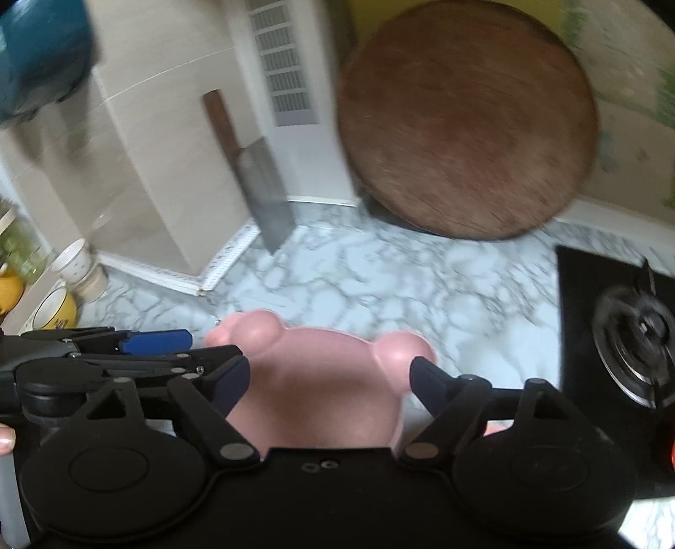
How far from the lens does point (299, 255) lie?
55.3 centimetres

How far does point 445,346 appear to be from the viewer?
377 millimetres

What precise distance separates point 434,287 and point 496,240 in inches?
6.30

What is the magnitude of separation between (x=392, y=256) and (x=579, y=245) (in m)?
0.359

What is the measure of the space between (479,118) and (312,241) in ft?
1.172

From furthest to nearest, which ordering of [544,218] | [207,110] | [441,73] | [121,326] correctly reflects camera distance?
[121,326], [544,218], [207,110], [441,73]

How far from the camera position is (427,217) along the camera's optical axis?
1.616 feet

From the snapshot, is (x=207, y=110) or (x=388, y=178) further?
(x=388, y=178)

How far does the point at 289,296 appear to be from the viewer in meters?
0.490

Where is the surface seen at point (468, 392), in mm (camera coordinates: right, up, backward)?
(41, -31, -82)

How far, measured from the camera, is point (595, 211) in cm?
43.5

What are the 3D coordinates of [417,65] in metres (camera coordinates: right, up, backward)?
(0.108, 0.274, -0.308)

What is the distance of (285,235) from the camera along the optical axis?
587mm

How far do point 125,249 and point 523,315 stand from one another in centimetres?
69.6

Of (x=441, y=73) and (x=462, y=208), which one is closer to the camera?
(x=441, y=73)

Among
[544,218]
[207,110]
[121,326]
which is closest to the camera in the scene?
[207,110]

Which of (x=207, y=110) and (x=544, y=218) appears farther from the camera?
(x=544, y=218)

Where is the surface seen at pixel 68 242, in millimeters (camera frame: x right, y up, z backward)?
(-673, 115, -593)

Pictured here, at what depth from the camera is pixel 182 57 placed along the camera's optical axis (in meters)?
0.306

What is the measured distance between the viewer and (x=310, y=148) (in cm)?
49.0

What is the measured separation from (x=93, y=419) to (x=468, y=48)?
1.450 ft

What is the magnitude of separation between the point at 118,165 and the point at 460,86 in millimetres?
448

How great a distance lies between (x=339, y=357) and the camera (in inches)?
13.73
